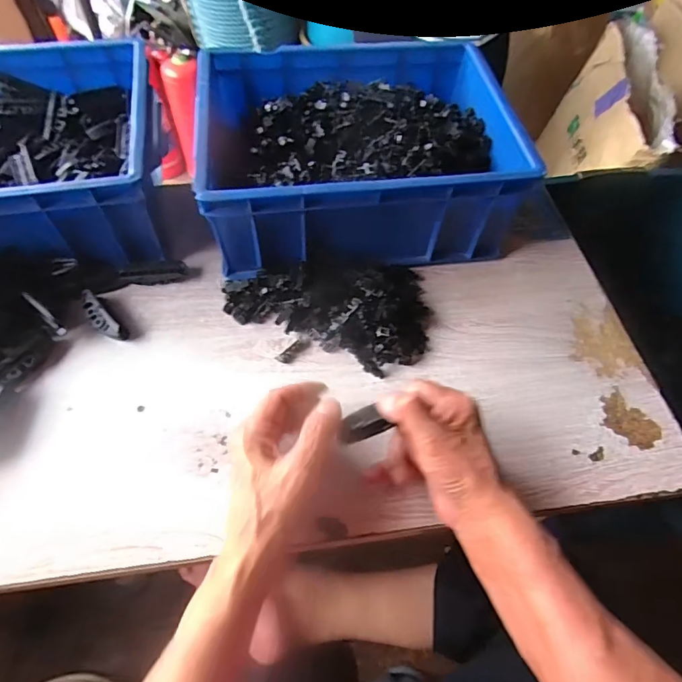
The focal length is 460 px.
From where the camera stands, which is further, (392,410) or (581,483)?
(581,483)

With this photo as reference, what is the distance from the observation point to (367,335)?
0.474 m

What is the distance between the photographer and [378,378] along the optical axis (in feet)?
1.518

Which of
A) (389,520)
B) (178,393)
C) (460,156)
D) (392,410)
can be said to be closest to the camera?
(392,410)

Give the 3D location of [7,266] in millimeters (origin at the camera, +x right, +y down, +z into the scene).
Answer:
(-336, -75, 466)

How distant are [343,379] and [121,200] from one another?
0.898ft

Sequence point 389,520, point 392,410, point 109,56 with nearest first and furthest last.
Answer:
point 392,410 < point 389,520 < point 109,56

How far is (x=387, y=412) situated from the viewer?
0.347 metres

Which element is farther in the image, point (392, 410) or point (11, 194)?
point (11, 194)

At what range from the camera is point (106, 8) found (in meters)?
1.443

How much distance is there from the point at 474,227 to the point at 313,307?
0.198 metres

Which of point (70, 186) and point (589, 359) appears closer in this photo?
point (70, 186)

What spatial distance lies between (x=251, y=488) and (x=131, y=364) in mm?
221

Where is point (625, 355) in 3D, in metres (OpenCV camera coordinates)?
(0.301, 0.015, 0.489)

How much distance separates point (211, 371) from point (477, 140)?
39.1cm

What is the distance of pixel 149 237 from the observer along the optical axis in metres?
0.484

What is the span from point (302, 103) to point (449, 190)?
226mm

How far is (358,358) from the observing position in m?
0.472

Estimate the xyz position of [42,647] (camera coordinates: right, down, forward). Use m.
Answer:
(-0.635, 0.651, 0.982)

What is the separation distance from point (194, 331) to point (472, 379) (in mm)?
293

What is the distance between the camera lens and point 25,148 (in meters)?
0.510

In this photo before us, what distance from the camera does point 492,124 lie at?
0.522m

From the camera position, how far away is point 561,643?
287 millimetres
